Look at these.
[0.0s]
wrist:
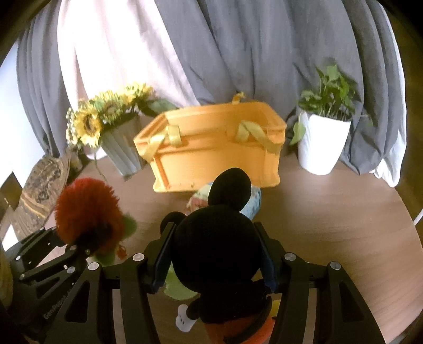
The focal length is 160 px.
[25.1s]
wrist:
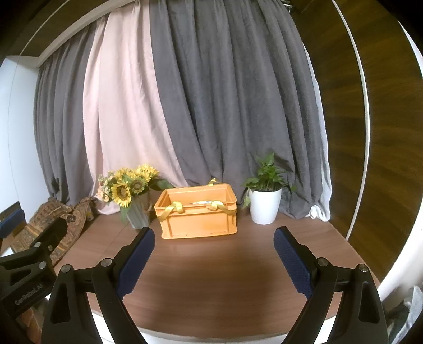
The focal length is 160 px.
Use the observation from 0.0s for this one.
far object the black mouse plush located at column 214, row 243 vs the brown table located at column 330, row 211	brown table
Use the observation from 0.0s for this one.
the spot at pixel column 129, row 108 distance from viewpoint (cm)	33.9
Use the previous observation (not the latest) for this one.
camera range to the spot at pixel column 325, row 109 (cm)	27.6
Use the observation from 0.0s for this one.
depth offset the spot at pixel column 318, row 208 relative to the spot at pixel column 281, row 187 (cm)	-5.8
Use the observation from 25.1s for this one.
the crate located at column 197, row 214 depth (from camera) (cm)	55.2
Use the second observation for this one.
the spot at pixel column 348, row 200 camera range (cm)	44.2
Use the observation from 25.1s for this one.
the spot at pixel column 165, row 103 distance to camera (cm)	65.5
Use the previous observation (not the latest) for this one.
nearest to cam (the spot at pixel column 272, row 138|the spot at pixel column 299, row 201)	spot at pixel column 272, row 138
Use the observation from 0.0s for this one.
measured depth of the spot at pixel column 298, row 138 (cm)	29.0
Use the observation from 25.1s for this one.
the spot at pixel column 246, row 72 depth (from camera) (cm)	58.1
